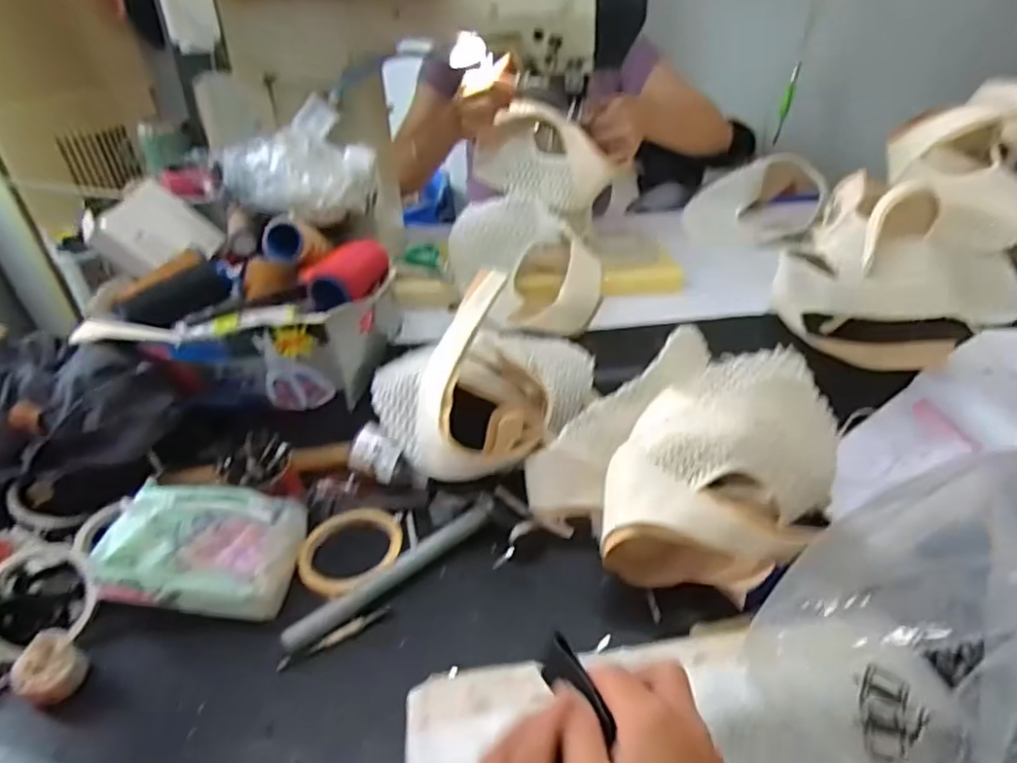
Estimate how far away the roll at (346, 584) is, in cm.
60.4
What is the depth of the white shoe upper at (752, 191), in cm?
104.3
